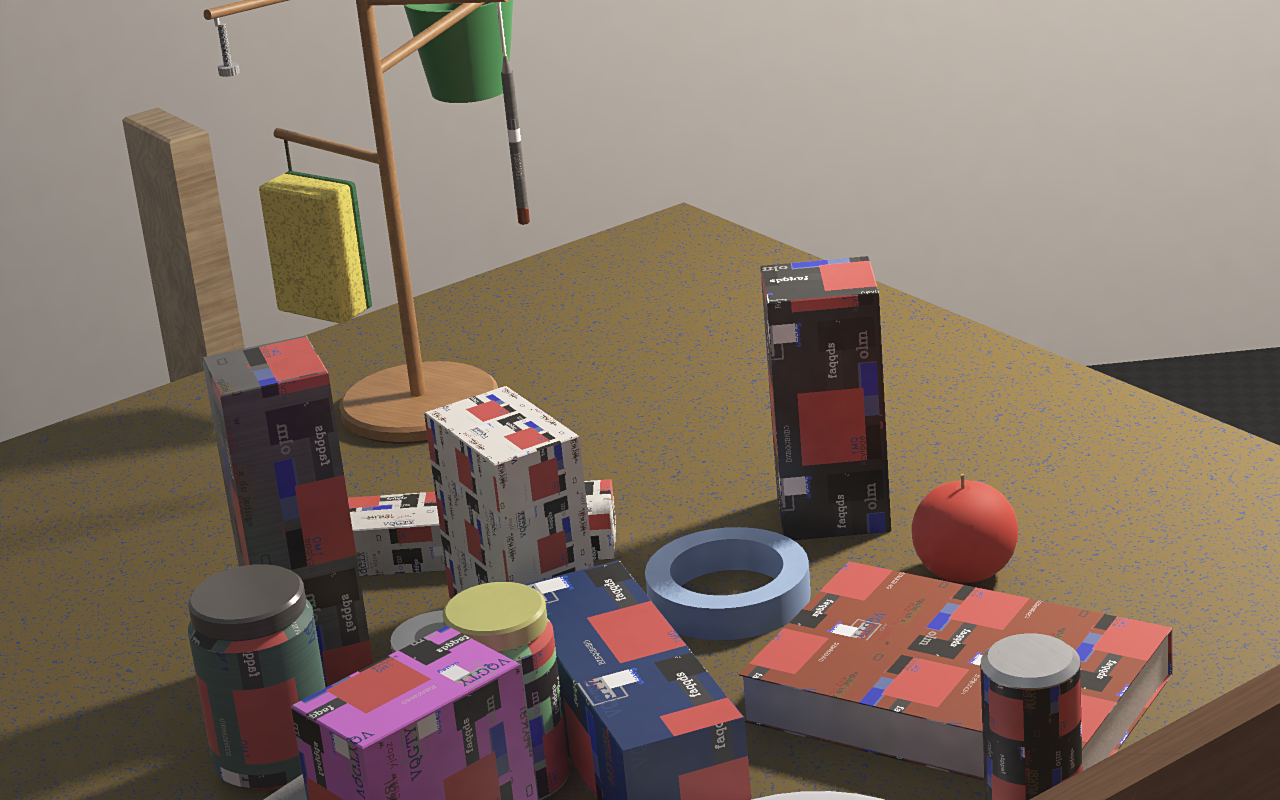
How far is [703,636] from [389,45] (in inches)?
89.66

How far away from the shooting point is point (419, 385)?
202.7 cm

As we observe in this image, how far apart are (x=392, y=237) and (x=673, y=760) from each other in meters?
0.642

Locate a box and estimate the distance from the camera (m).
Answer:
(827,397), 1.749 m

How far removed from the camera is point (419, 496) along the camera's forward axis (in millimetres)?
1824

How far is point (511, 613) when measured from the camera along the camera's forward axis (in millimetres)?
1492

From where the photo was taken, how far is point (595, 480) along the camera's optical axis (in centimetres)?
182.3

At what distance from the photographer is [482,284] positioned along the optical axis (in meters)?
2.261

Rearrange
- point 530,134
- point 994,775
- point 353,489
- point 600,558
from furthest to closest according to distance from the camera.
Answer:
point 530,134
point 353,489
point 600,558
point 994,775

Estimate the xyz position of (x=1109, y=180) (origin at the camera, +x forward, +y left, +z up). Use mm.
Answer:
(3960, -719, 336)

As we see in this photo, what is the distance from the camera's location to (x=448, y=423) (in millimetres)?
1669

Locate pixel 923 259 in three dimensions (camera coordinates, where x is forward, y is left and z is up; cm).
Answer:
(400.3, -43.9, 21.8)

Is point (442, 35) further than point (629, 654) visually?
Yes

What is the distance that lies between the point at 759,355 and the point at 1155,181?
2.033 meters

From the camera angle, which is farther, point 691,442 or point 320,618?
point 691,442

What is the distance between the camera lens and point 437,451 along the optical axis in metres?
1.687

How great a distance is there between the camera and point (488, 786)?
1.370 meters

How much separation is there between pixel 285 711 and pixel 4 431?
8.663ft
